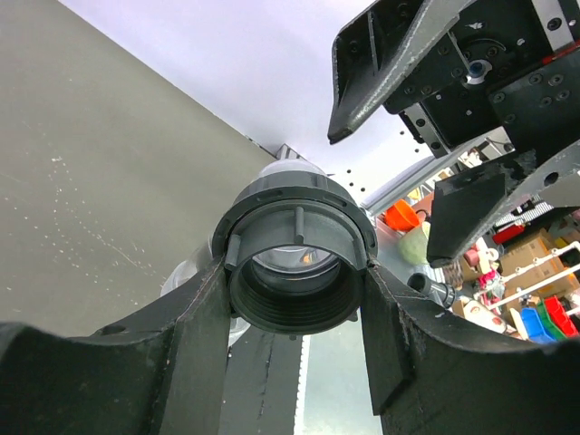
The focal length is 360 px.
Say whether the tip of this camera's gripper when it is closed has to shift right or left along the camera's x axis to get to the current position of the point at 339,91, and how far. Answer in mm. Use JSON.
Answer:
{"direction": "right", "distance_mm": 21}

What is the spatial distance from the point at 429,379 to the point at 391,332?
0.083 ft

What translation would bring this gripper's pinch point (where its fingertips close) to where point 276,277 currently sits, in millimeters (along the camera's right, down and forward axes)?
(-9, 6, 3)

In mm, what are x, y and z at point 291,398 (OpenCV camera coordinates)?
(-5, 247, 483)

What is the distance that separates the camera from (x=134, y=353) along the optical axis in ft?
0.189

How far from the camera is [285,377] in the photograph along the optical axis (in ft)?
1.625

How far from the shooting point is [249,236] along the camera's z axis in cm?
12.8

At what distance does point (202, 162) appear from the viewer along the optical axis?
64.7 cm

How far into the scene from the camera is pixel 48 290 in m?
0.375

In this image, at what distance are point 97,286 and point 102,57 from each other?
0.446 metres

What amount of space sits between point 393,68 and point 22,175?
1.517 feet

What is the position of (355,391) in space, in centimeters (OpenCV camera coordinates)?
(9.8, 27.8, 56.4)

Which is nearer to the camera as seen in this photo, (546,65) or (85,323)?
(546,65)

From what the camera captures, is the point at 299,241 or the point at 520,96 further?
the point at 520,96

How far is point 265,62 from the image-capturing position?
71.2 cm

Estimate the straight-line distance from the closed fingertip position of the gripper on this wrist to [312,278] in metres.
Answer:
0.010

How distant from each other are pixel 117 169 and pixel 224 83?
1.099 feet

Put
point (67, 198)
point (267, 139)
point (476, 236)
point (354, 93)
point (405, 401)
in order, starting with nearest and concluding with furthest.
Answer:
1. point (405, 401)
2. point (354, 93)
3. point (476, 236)
4. point (67, 198)
5. point (267, 139)

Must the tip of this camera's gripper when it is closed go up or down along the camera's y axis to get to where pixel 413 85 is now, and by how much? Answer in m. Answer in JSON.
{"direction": "up", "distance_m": 0.095}

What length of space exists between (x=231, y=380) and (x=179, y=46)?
629mm

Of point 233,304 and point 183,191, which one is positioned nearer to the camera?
point 233,304

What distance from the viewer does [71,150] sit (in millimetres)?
485

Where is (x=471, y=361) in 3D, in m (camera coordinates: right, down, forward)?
(0.025, 0.020, 0.050)

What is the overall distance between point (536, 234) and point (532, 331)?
202.7 centimetres

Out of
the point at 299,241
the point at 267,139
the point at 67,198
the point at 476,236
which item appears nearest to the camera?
the point at 299,241

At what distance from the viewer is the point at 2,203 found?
39.2 cm

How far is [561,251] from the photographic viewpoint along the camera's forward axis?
3119mm
